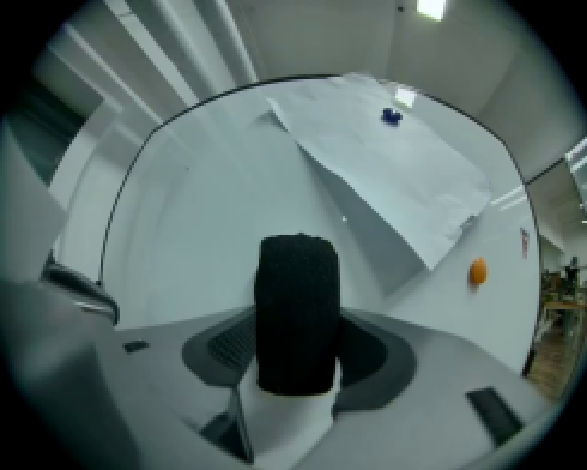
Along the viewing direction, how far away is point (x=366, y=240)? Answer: 11.1 cm.
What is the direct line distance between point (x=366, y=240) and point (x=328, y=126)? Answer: 14.9 cm.
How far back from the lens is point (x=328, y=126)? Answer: 14.6 cm.
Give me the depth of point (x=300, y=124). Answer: 15.4 cm.
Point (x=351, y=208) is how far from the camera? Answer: 11.9 cm.
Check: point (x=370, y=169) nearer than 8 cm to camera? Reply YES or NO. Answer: NO.
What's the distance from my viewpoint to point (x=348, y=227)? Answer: 11.6 cm.
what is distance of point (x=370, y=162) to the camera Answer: 12.2 cm.
